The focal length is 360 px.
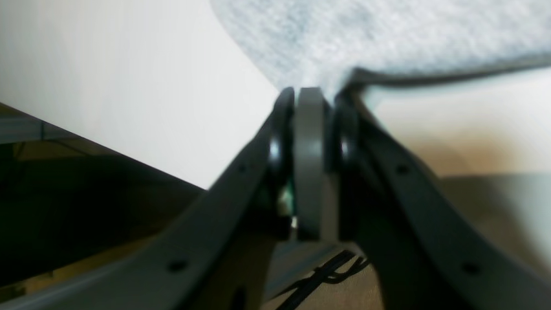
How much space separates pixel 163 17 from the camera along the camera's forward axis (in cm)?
16.7

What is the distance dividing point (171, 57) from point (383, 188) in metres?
0.126

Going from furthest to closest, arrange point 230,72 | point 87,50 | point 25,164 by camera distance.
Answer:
point 25,164
point 87,50
point 230,72

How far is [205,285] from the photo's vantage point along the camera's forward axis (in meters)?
0.059

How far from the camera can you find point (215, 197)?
7.9 cm

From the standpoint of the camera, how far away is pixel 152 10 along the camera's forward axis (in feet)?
0.563

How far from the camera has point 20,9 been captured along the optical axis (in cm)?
27.3

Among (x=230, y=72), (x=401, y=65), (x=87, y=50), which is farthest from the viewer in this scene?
(x=87, y=50)

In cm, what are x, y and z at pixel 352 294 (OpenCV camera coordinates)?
(22.9, 41.0, 104.2)

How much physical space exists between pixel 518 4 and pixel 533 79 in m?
0.019

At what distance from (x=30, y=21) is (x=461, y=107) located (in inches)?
11.53

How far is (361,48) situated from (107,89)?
0.160 meters

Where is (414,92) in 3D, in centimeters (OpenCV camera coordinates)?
(4.1, -1.8, 10.0)

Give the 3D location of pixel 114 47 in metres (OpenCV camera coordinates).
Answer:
(-0.084, -0.057, 0.199)

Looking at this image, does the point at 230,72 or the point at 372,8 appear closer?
the point at 372,8

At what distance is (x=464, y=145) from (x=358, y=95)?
0.112 feet

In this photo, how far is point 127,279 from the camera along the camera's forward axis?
60 mm

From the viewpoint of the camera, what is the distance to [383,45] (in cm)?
10.1

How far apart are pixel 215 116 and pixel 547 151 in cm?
12.1

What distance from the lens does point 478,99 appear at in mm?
88

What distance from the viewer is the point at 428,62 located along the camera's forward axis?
93 millimetres

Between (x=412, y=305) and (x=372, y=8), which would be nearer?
(x=412, y=305)

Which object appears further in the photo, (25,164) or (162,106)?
(25,164)
